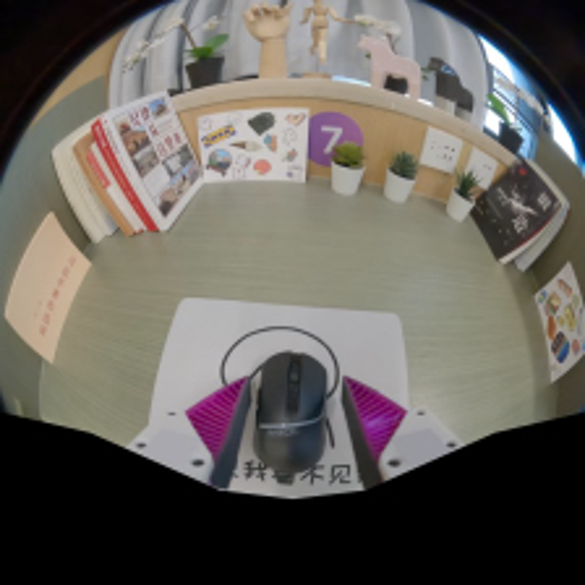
> Guess how far point (165, 306) is from the lens.
249 millimetres
> What's the depth to point (353, 314)?
245 millimetres
> Give the depth of point (385, 110) relative to the camera.
273 millimetres
> Is point (181, 306) in front of point (259, 207), as seen from the camera? True or false?
true
